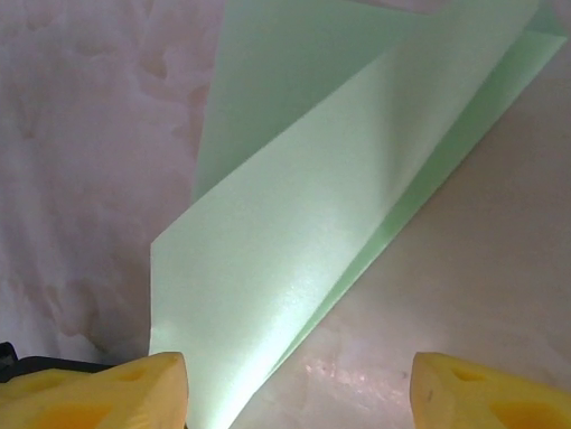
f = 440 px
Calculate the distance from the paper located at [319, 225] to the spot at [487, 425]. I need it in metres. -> 0.060
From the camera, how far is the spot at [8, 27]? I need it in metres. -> 0.189
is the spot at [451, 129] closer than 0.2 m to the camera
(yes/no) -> Yes
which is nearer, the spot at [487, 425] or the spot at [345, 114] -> spot at [487, 425]
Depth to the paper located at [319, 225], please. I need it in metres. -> 0.111
